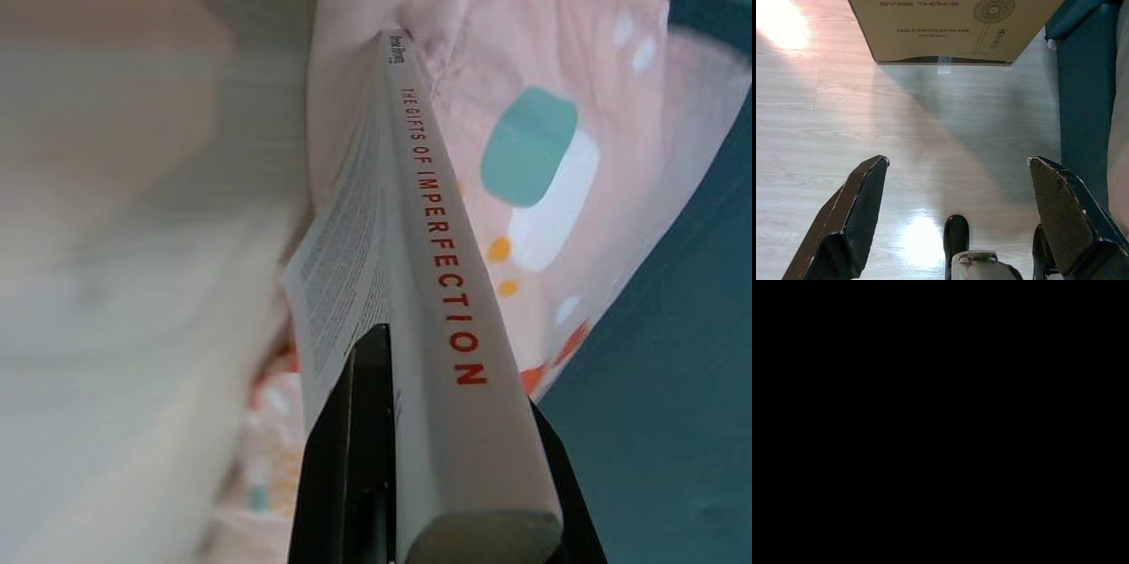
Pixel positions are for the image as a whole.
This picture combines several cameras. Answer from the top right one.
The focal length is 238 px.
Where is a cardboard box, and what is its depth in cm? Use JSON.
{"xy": [954, 28], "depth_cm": 51.8}
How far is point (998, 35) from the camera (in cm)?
54.5
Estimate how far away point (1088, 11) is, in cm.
61.0
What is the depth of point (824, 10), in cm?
75.8
